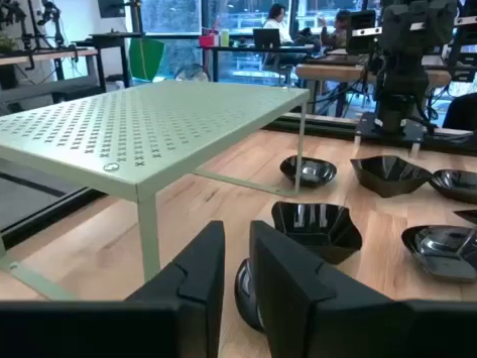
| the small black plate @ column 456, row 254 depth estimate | 321 mm |
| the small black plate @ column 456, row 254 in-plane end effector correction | Right 235 mm, down 123 mm |
